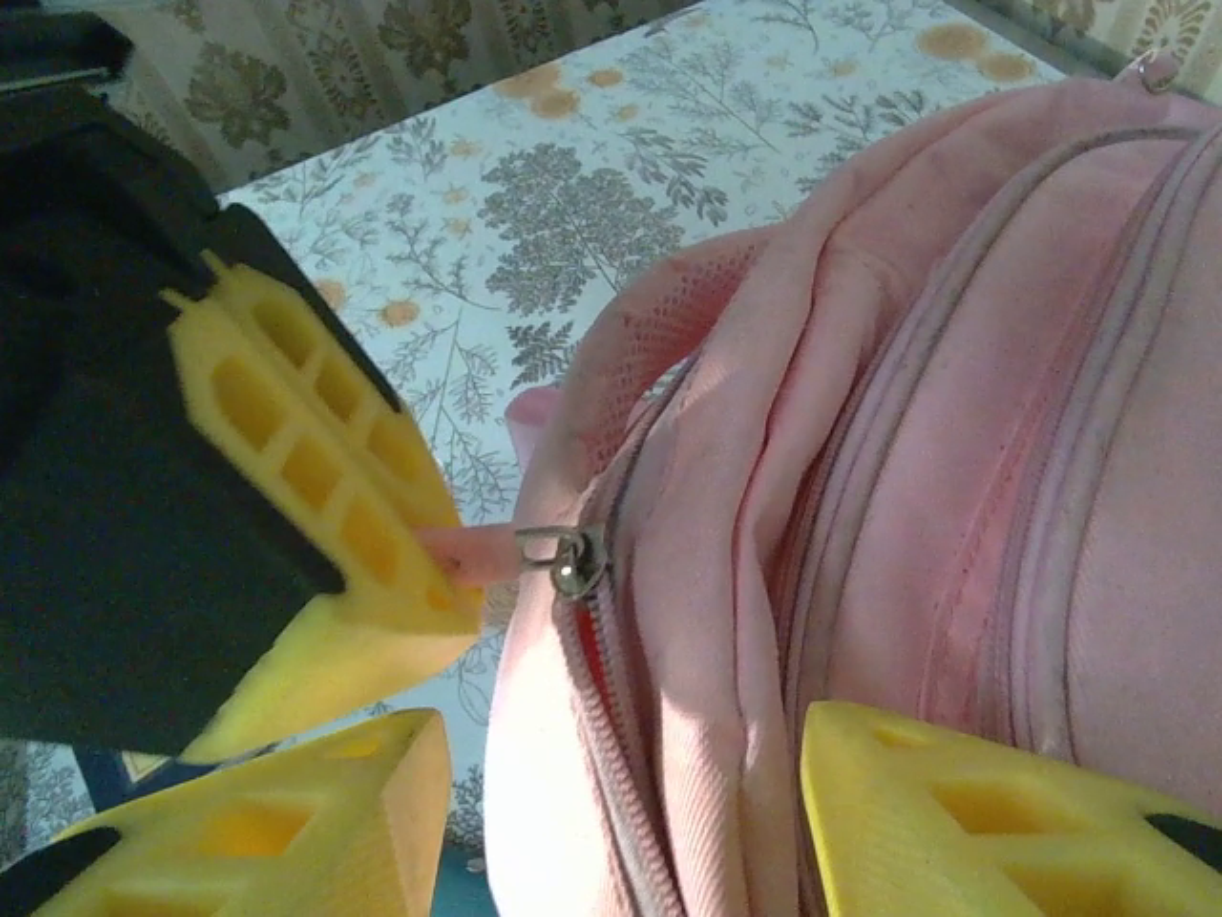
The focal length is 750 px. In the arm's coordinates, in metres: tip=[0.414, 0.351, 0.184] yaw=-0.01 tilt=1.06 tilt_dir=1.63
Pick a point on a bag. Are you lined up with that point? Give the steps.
Bag: pixel (812, 535)
Spot straight below the gripper: (640, 770)
Offset right in the image: about 0.030 m
Offset up in the image: about 0.035 m
Image right, in the arm's axes = (cos(yaw), sin(yaw)) = (cos(-0.01), sin(-0.01)) = (1.000, -0.010)
Image up, in the arm's axes = (-sin(yaw), cos(yaw)) = (0.010, 1.000)
Move = offset right * image right + offset up * image up = 0.030 * (1.000, -0.010) + 0.035 * (0.010, 1.000) = (0.030, 0.035) m
Goal = tip + move = (0.414, 0.351) + (0.030, 0.035) = (0.444, 0.386) m
Distance to move = sqrt(0.030^2 + 0.035^2) = 0.046 m
Lined up (within 0.02 m)? 0.046 >= 0.02, so no
